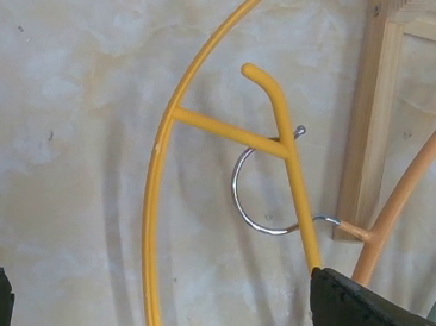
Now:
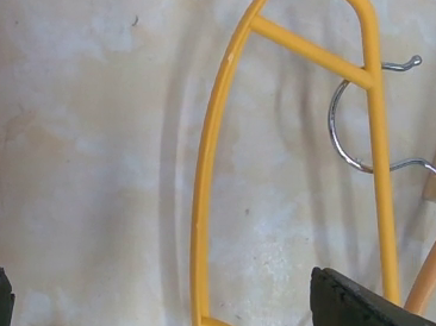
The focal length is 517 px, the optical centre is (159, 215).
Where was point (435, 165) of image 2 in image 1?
[336, 217]
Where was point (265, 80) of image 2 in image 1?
[171, 164]
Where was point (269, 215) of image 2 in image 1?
[195, 280]
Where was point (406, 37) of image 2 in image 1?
[292, 103]
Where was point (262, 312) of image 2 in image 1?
out of view
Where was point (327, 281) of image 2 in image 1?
on the gripper
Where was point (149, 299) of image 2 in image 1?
out of view
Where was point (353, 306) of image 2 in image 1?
on the gripper
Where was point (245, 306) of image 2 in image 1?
out of view
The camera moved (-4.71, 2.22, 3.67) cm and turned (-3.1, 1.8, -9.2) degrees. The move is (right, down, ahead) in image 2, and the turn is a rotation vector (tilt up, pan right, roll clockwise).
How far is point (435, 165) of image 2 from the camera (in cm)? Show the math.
Match in image 1: (336, 217)
Lens distortion: small
With the camera's turn undone = (336, 217) rotated by (3.1, -1.8, 9.2) degrees = (318, 216)
Disparity in x = 318 − 435 = -117 px
Pixels from centre = 318 − 159 = 159 px
Depth = (focal length × move right − pixels from centre × move ahead) / disparity = (517 × (-4.71) − 159 × 3.67) / (-117) = (-2435.07 − 583.53) / (-117) = -3018.6 / (-117) = 25.8 cm
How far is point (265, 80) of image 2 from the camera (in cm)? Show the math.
Match in image 1: (171, 164)
Lens distortion: small
With the camera's turn undone = (171, 164) rotated by (3.1, -1.8, 9.2) degrees = (165, 137)
Disparity in x = 165 − 265 = -100 px
Pixels from centre = 165 − 159 = 6 px
Depth = (focal length × move right − pixels from centre × move ahead) / disparity = (517 × (-4.71) − 6 × 3.67) / (-100) = (-2435.07 − 22.02) / (-100) = -2457.09 / (-100) = 24.6 cm
